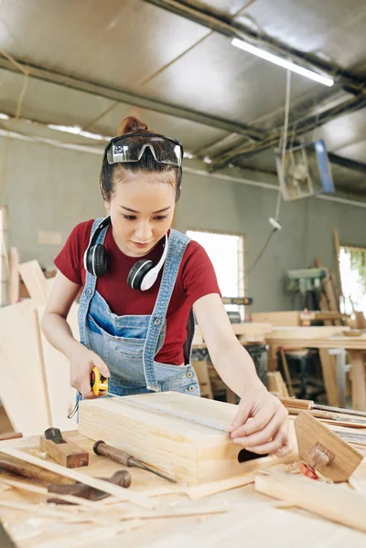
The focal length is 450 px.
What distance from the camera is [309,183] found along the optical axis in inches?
271

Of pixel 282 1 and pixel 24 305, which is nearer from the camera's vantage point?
pixel 24 305

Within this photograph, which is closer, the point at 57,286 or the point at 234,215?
the point at 57,286

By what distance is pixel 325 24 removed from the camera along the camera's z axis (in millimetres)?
4582

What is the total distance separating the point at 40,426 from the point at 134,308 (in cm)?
134

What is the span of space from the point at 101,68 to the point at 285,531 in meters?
5.33

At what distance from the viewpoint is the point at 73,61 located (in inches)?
196

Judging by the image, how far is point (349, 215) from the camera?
10.4 m

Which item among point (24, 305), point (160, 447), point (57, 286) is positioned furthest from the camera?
point (24, 305)

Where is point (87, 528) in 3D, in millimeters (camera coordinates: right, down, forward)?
(-144, 384, 680)

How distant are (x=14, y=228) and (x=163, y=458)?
18.7ft

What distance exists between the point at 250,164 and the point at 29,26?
5141mm

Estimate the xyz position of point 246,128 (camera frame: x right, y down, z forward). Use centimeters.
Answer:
(98, -225, 695)

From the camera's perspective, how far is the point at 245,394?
110cm

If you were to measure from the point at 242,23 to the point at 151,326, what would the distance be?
4150 millimetres

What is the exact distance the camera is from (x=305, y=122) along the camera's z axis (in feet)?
22.3

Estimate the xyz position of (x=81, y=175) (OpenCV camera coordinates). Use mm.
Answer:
(-1519, -1478, 6785)

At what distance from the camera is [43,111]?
20.0ft

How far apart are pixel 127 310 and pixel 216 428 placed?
641 millimetres

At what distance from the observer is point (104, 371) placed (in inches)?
49.3

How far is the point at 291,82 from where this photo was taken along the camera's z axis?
5.64 m

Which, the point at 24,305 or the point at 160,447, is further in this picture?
the point at 24,305

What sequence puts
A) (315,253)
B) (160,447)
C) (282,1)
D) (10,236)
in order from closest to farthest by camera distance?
(160,447)
(282,1)
(10,236)
(315,253)
